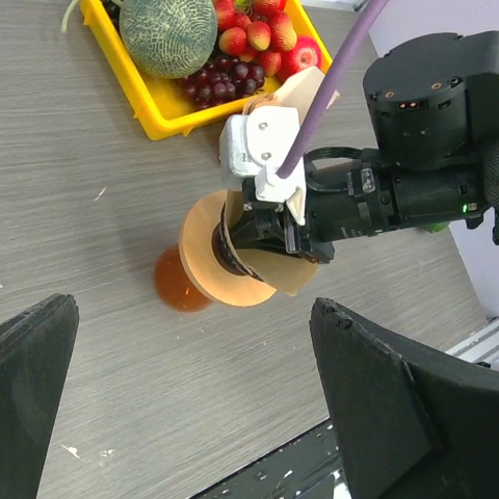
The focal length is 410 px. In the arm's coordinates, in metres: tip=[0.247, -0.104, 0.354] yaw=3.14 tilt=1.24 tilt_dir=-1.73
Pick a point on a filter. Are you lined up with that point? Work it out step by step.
Filter: at (299, 274)
Where the gripper would land if lowered vertically: (65, 361)
Error right in the image ≈ 0.171 m
Error up in the image ≈ 0.068 m
Image right, in the arm's axes = (cos(yaw), sin(yaw)) = (cos(3.14), sin(3.14)) = (-1.000, 0.002)
Image up, in the arm's axes = (-sin(yaw), cos(yaw)) = (-0.002, -1.000)
Move = error right * image right + error up * image up = 0.171 * (-1.000, 0.002) + 0.068 * (-0.002, -1.000) = (-0.171, -0.068) m
Target = tip + move = (0.247, -0.104) + (-0.171, -0.068) = (0.076, -0.172) m
Length of the move = sqrt((-0.171)^2 + (-0.068)^2) = 0.184 m
Lined up (within 0.02 m)? 0.184 >= 0.02, so no
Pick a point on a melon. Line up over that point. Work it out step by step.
Melon: at (167, 34)
Where the gripper would land if lowered vertically: (65, 361)
Error right in the image ≈ 0.057 m
Error up in the image ≈ 0.352 m
Image right, in the arm's axes = (cos(yaw), sin(yaw)) = (cos(3.14), sin(3.14)) = (-1.000, 0.002)
Image up, in the arm's axes = (-sin(yaw), cos(yaw)) = (-0.002, -1.000)
Move = error right * image right + error up * image up = 0.057 * (-1.000, 0.002) + 0.352 * (-0.002, -1.000) = (-0.058, -0.352) m
Target = tip + move = (0.247, -0.104) + (-0.058, -0.352) = (0.189, -0.456) m
Length of the move = sqrt((-0.058)^2 + (-0.352)^2) = 0.357 m
Lined up before moving (within 0.02 m)? 0.357 >= 0.02, so no
